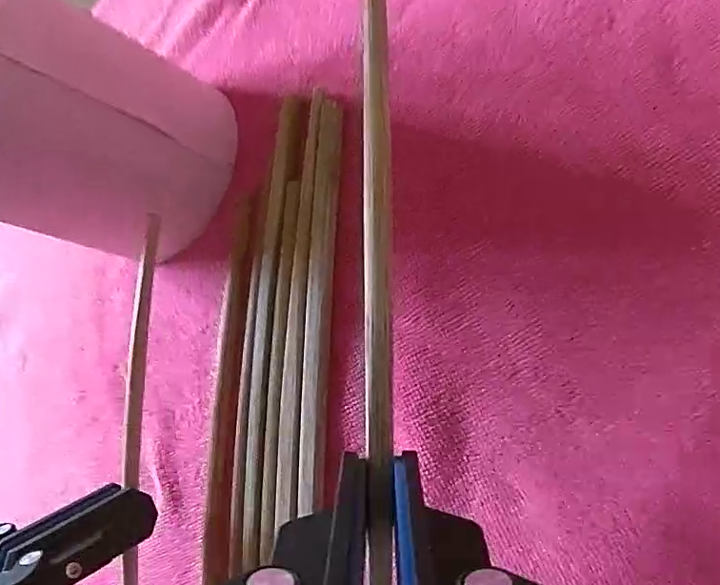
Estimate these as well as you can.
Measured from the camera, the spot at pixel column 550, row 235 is one hundred forty-six millimetres away.
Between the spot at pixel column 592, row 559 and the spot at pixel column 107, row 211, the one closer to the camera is the spot at pixel column 592, row 559.
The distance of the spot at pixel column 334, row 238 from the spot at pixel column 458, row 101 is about fifty-seven millimetres.
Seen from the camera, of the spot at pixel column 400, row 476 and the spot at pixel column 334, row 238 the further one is the spot at pixel column 334, row 238.
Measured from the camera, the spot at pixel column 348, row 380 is one hundred seventy-one millimetres away.
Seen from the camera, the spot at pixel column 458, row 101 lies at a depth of one hundred sixty-nine millimetres.
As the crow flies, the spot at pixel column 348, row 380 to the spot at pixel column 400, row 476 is sixty-three millimetres.
